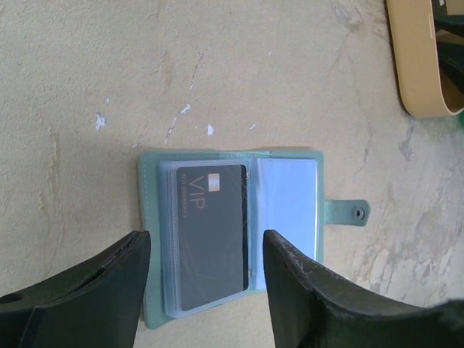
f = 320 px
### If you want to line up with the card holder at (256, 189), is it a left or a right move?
right

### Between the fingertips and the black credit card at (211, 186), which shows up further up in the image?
the black credit card at (211, 186)

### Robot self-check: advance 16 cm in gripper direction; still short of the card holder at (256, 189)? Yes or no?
no

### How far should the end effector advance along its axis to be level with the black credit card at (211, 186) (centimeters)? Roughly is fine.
5 cm

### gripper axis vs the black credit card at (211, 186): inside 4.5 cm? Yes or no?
yes

